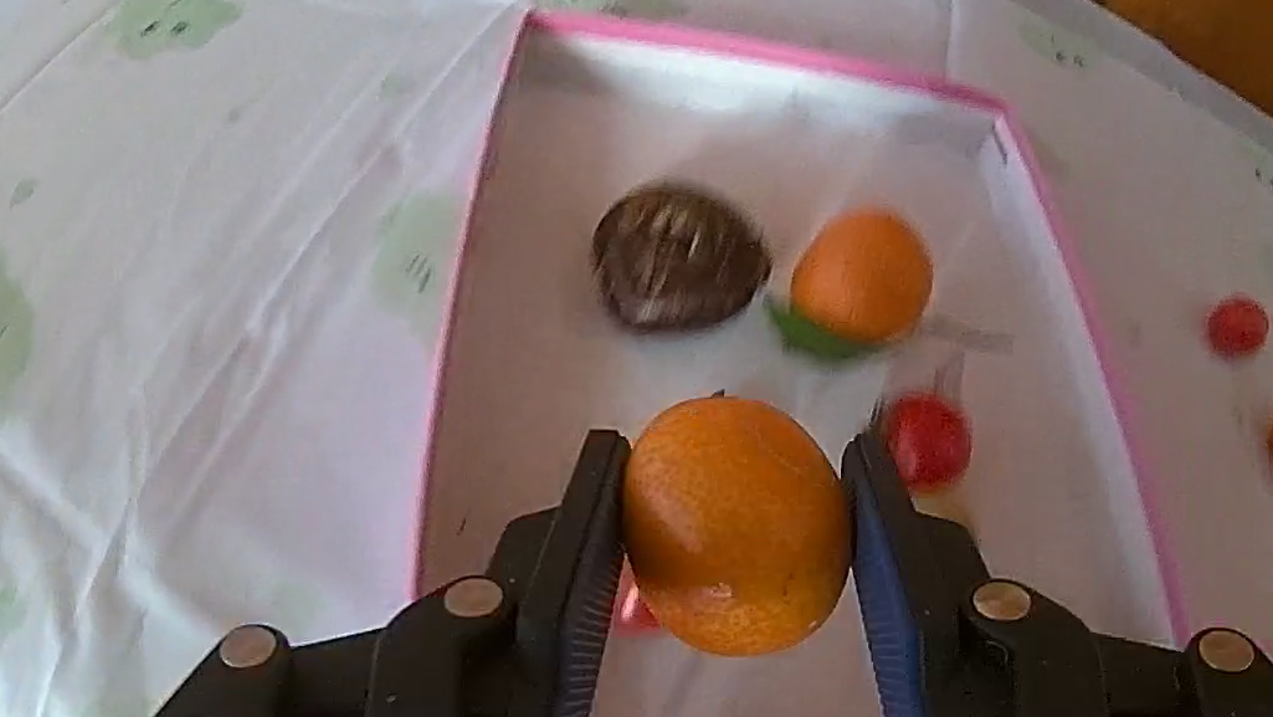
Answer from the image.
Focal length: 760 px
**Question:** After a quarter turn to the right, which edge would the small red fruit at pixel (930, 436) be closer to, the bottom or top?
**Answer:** bottom

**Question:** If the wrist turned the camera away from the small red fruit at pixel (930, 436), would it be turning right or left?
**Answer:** left

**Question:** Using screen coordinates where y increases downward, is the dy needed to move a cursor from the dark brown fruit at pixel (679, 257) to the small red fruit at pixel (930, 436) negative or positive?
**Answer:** positive

